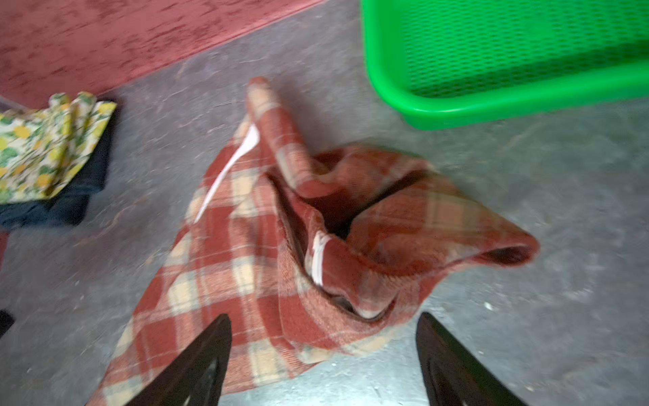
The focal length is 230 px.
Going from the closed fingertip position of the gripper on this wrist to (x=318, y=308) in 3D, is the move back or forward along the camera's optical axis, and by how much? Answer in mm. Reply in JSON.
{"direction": "forward", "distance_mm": 95}

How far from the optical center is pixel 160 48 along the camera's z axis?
17.52 inches

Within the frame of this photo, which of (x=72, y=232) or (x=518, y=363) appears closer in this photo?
(x=518, y=363)

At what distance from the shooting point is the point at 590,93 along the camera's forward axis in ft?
0.515

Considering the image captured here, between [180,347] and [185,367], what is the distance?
275 millimetres

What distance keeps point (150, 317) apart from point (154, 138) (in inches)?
11.18

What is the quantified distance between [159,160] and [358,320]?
1.341ft

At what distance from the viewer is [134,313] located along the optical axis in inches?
12.84

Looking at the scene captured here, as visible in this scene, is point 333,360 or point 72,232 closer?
point 333,360

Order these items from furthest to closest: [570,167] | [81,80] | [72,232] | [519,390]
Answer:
1. [81,80]
2. [72,232]
3. [570,167]
4. [519,390]

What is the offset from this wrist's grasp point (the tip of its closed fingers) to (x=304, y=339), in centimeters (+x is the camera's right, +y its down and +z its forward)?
(-1.3, 7.0, 11.3)

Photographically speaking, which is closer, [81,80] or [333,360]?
[333,360]

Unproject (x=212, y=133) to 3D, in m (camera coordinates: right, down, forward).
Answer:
(-0.176, -0.098, 0.375)

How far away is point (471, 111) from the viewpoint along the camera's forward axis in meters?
0.173

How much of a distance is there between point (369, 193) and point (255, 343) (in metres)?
0.205

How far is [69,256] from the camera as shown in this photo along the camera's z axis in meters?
0.406

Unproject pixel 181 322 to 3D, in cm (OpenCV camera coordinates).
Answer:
(-17.2, 14.5, 28.2)

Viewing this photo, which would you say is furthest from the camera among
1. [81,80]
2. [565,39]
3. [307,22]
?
[81,80]

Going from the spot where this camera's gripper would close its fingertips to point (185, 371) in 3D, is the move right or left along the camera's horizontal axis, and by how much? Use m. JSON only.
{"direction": "left", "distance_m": 0.039}

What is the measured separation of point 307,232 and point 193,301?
0.178 m

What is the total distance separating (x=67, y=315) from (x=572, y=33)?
784 millimetres

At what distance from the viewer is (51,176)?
0.357 meters

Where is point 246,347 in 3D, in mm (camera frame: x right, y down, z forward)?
(-85, 162, 263)

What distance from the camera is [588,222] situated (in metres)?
0.213

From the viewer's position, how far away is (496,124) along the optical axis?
0.254 meters

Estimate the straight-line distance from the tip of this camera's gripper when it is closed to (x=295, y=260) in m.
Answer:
0.125

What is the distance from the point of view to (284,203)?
0.861 ft
